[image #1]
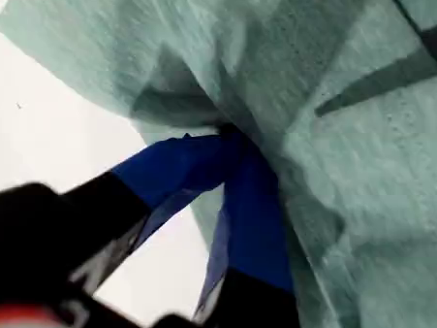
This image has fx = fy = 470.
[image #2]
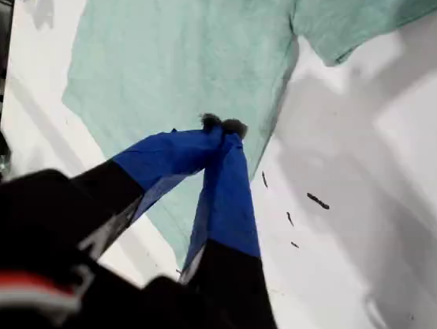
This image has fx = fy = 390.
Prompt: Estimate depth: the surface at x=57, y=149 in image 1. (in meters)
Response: 0.205

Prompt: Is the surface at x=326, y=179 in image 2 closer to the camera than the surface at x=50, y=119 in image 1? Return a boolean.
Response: False

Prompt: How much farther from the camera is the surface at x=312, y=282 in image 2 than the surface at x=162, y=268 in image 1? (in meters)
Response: 0.041

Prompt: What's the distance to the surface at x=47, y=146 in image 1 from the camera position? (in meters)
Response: 0.206

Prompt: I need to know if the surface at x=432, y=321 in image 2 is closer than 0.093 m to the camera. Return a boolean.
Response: False

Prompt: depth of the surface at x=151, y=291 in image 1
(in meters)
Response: 0.215

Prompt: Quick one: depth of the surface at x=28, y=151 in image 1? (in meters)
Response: 0.212

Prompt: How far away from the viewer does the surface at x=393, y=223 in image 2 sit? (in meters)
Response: 0.209

